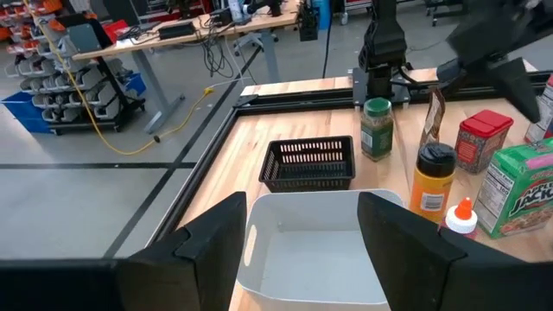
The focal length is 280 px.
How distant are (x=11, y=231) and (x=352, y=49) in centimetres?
354.4

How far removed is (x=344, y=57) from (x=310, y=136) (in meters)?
2.87

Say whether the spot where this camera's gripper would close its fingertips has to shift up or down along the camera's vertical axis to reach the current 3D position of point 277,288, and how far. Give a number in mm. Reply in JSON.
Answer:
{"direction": "down", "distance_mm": 153}

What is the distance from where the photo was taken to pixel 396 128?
0.59m

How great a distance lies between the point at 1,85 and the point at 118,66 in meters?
2.39

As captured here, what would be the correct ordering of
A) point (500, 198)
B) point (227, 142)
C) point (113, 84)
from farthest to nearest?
point (113, 84) > point (227, 142) > point (500, 198)

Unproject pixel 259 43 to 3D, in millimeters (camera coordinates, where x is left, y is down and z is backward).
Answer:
(260, -1556, -3792)

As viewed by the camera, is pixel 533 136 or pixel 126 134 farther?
pixel 126 134

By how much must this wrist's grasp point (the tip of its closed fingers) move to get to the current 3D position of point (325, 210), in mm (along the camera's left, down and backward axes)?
(-56, 55, -286)

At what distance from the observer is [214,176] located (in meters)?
0.58

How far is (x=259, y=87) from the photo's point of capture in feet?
2.87

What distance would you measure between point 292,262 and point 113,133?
288.2 cm

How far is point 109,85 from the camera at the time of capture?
2643 mm

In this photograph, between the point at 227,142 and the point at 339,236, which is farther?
the point at 227,142

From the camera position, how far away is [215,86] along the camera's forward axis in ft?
10.43

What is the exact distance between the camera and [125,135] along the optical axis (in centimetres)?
265.4

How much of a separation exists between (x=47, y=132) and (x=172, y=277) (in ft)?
12.82

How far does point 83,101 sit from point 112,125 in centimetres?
32.9

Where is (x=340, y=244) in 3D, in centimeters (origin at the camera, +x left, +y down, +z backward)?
(-8.9, 12.5, -40.0)

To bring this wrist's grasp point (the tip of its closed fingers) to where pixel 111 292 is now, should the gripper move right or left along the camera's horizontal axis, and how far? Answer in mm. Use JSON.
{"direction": "left", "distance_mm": 31}

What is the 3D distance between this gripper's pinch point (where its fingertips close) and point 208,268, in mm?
52

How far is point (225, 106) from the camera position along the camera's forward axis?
2.75 meters

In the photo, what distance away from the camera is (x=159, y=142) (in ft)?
8.01

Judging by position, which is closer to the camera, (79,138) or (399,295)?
(399,295)

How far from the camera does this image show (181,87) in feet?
10.93

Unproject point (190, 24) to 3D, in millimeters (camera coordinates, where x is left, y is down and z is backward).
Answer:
(626, -947, -1972)

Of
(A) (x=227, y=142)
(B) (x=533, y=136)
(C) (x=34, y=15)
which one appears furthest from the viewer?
(C) (x=34, y=15)
